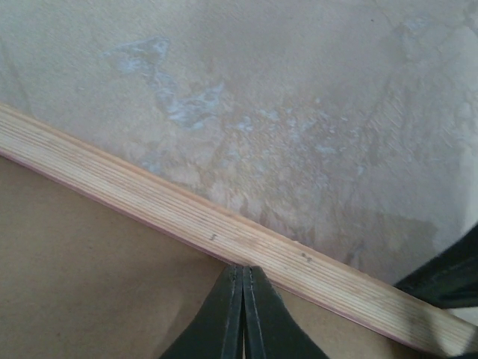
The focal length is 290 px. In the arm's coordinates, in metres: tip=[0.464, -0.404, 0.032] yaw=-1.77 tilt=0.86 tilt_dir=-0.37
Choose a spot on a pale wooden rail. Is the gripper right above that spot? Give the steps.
Pale wooden rail: at (72, 162)
Where the gripper would land: (244, 283)
Gap right in the image ≈ -0.059 m
Gap up in the image ≈ 0.037 m
Image right, in the arm's axes = (cos(yaw), sin(yaw)) = (cos(-1.77), sin(-1.77)) = (-0.198, -0.980)
Image up, in the arm's axes = (-sin(yaw), cos(yaw)) = (0.980, -0.198)
Move = gap right · image right + gap up · image up = -0.059 · (-0.198, -0.980) + 0.037 · (0.980, -0.198) = (0.048, 0.050) m
Target = tip + move = (0.464, -0.404) + (0.048, 0.050) = (0.512, -0.354) m
Length of the move = √(0.048² + 0.050²) = 0.069 m
Lined up (within 0.02 m)? 0.069 ≥ 0.02, so no
